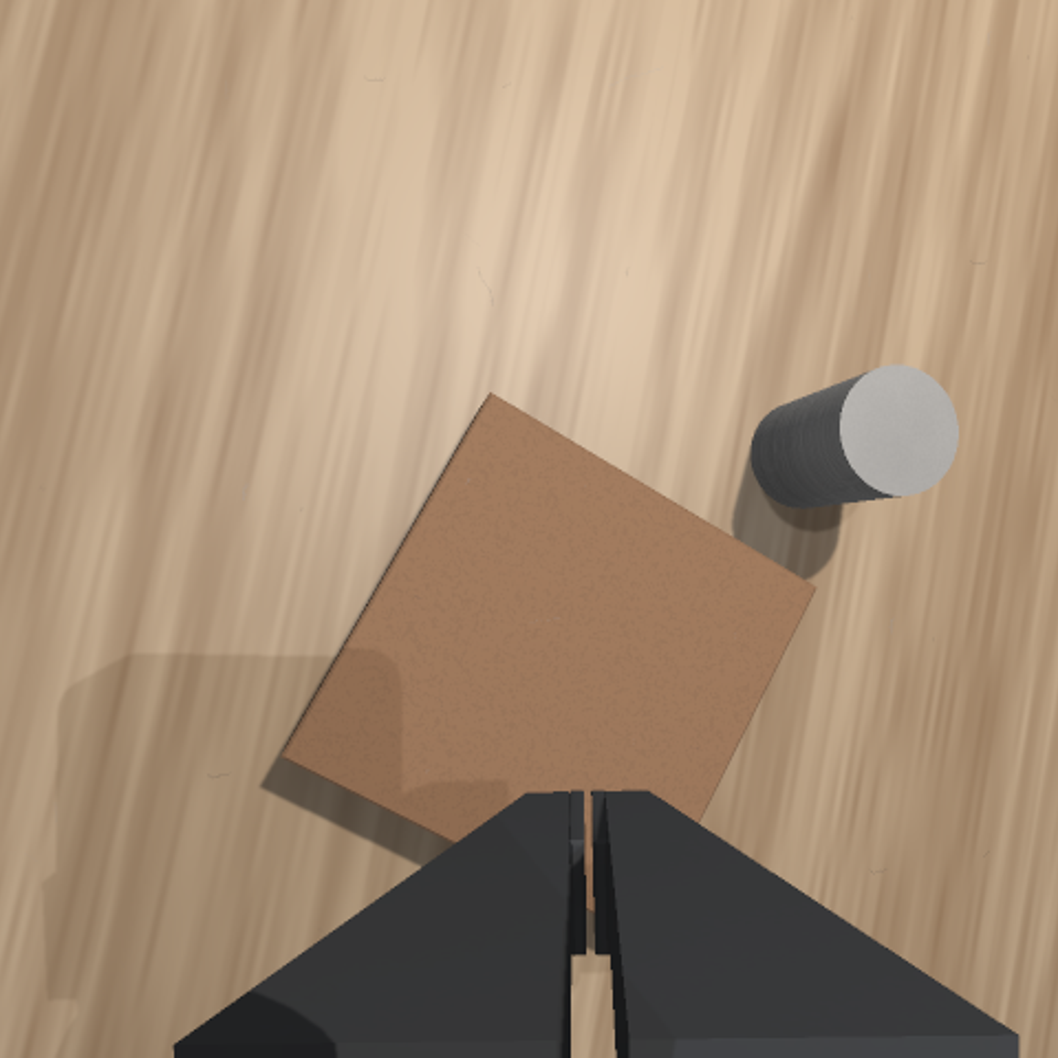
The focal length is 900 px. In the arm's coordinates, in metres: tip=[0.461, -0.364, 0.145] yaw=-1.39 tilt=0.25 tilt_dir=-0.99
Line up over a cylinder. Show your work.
Cylinder: pixel (858, 441)
Spot straight below the gripper: (494, 717)
Gap right in the picture ≈ 0.089 m
Gap up in the picture ≈ 0.068 m
Picture right, in the arm's axes = (cos(yaw), sin(yaw)) = (cos(-1.39), sin(-1.39)) = (0.180, -0.984)
Picture up, in the arm's axes = (-sin(yaw), cos(yaw)) = (0.984, 0.180)
Move = gap right · picture right + gap up · picture up = 0.089 · (0.180, -0.984) + 0.068 · (0.984, 0.180) = (0.083, -0.075) m
New position = tip + move = (0.461, -0.364) + (0.083, -0.075) = (0.544, -0.439) m
Distance to move = √(0.083² + (-0.075)²) = 0.112 m
Lined up to begin with (within 0.02 m)? 0.112 ≥ 0.02, so no
